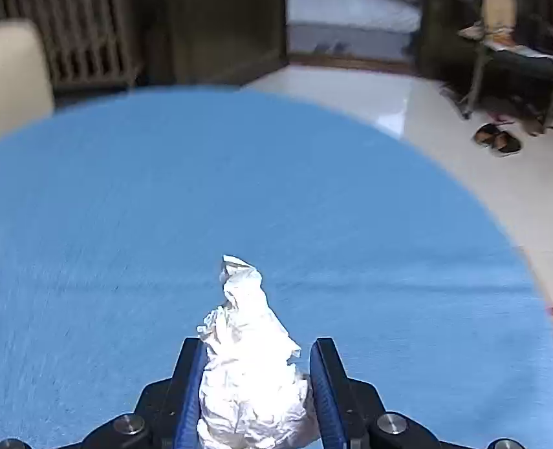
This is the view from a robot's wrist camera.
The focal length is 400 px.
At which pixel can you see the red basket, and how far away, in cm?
Not in frame
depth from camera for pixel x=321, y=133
56.4 cm
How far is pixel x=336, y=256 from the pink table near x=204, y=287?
Not in frame
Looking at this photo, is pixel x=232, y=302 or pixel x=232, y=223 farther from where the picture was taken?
Pixel x=232, y=223
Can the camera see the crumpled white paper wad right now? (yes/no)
Yes
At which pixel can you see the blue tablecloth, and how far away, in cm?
x=191, y=206, 43.6 cm
